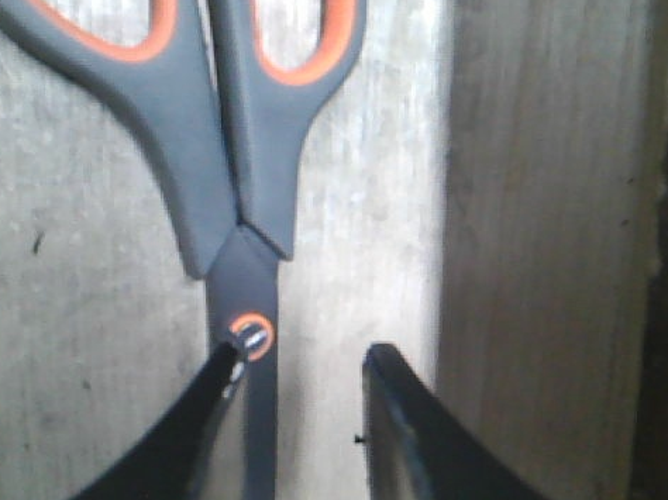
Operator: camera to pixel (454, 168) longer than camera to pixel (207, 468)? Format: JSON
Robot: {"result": true}
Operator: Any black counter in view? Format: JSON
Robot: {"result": false}
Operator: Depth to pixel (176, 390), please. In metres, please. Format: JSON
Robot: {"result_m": 0.160}
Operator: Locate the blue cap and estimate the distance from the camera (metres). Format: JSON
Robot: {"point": null, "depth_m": null}
